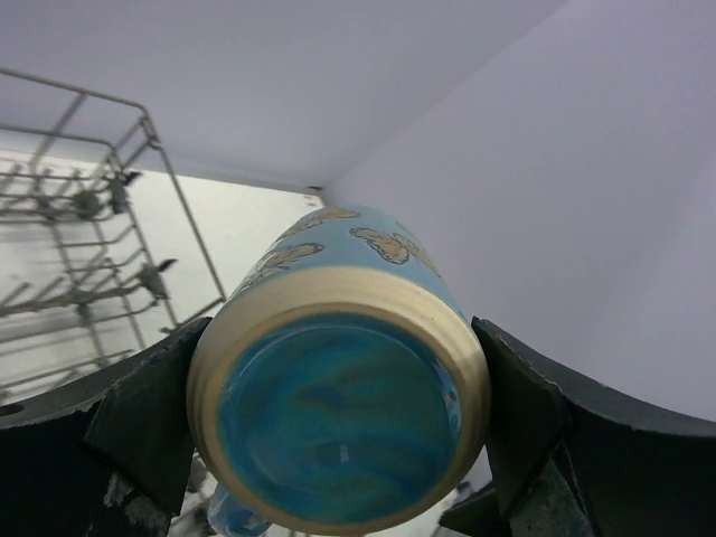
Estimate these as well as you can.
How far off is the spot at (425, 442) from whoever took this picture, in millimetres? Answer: About 116 millimetres.
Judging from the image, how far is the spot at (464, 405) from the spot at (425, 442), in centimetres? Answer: ~1.6 centimetres
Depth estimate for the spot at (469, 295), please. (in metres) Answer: Around 0.900 metres.
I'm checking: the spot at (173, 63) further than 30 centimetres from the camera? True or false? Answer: True
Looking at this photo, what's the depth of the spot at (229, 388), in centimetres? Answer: Looks like 10.7 centimetres.
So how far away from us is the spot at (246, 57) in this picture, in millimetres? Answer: I'd say 550 millimetres.
